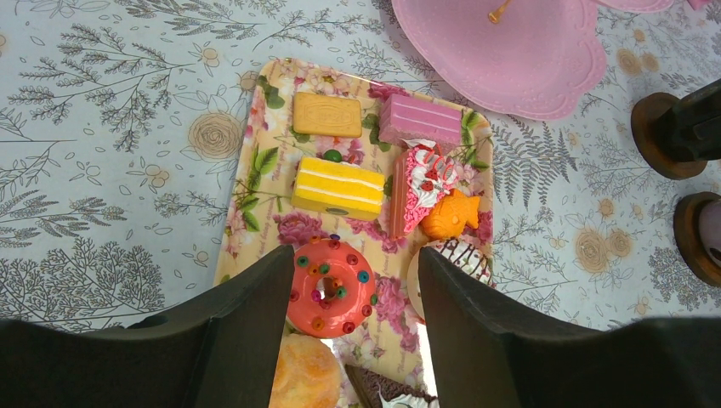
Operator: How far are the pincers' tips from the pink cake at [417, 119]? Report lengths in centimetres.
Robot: Close to 18.2 cm.
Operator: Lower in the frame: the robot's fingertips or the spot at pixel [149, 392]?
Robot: The spot at pixel [149, 392] is lower in the frame.
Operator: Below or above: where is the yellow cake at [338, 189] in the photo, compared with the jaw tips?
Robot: The yellow cake at [338, 189] appears above the jaw tips in the photo.
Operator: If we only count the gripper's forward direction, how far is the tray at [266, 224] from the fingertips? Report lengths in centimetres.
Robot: That'd be 8.3 cm.
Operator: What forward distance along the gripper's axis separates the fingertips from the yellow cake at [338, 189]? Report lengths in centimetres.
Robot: That'd be 9.8 cm.
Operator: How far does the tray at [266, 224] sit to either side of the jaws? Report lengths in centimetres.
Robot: Approximately 6.9 cm to the left.
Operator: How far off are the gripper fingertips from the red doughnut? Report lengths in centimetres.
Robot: Estimated at 10.5 cm.
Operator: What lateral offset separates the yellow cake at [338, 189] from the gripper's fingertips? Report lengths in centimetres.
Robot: Best guess: 1.5 cm to the left.
